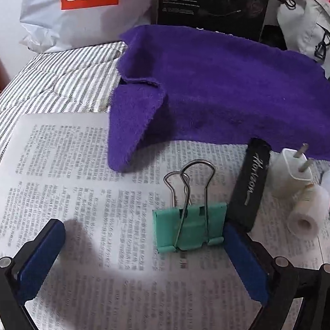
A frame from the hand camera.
From the lens, the white plug adapter near (291,173) is about 11.5 cm away.
The green binder clip near (189,226) lies at a distance from the white plug adapter near (291,173) of about 8.0 cm.
The purple towel near (226,95) is at a depth of 19.4 cm.
